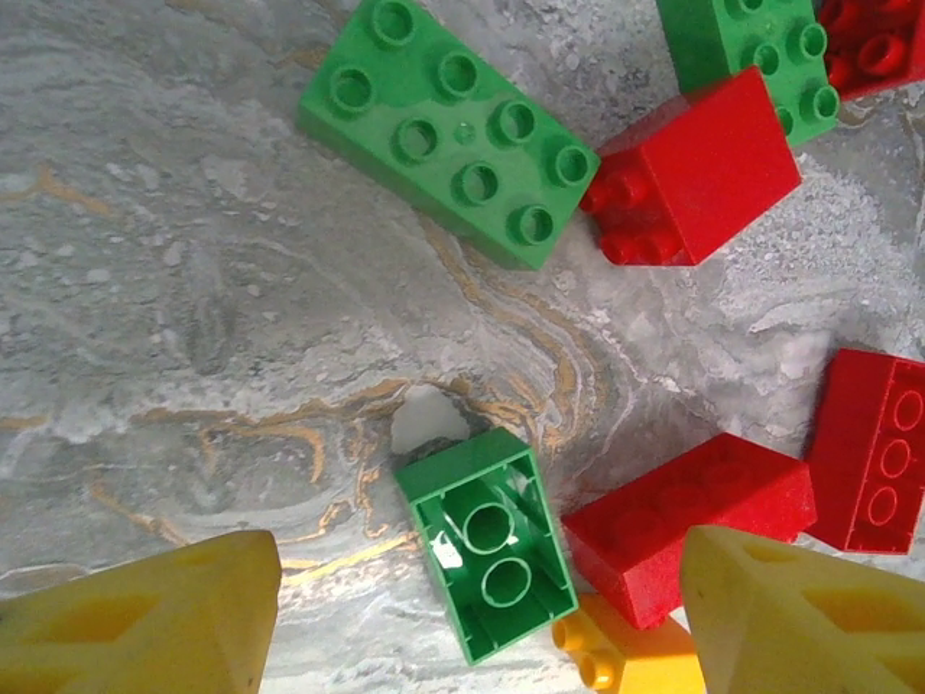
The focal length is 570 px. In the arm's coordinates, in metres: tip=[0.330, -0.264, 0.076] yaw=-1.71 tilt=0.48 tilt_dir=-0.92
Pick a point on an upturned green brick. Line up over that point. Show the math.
Upturned green brick: at (492, 557)
Going straight down, the gripper lands at: (414, 479)
Gap right in the picture ≈ 0.019 m
Gap up in the picture ≈ -0.023 m
Picture right, in the arm's axes = (cos(yaw), sin(yaw)) = (cos(-1.71), sin(-1.71)) = (-0.139, -0.990)
Picture up, in the arm's axes = (-sin(yaw), cos(yaw)) = (0.990, -0.139)
Move = gap right · picture right + gap up · picture up = 0.019 · (-0.139, -0.990) + (-0.023) · (0.990, -0.139) = (-0.025, -0.016) m
New position = tip + move = (0.330, -0.264) + (-0.025, -0.016) = (0.305, -0.280) m
Length of the move = √((-0.025)² + (-0.016)²) = 0.030 m
Lined up to begin with (within 0.02 m)? 0.030 ≥ 0.02, so no
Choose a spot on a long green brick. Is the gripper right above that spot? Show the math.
Long green brick: at (448, 130)
Going straight down, the gripper lands at: (414, 479)
Gap right in the picture ≈ 0.007 m
Gap up in the picture ≈ 0.078 m
Picture right, in the arm's axes = (cos(yaw), sin(yaw)) = (cos(-1.71), sin(-1.71)) = (-0.139, -0.990)
Picture up, in the arm's axes = (-sin(yaw), cos(yaw)) = (0.990, -0.139)
Move = gap right · picture right + gap up · picture up = 0.007 · (-0.139, -0.990) + 0.078 · (0.990, -0.139) = (0.076, -0.018) m
New position = tip + move = (0.330, -0.264) + (0.076, -0.018) = (0.406, -0.282) m
Length of the move = √(0.076² + (-0.018)²) = 0.078 m
Lined up (within 0.02 m)? 0.078 ≥ 0.02, so no
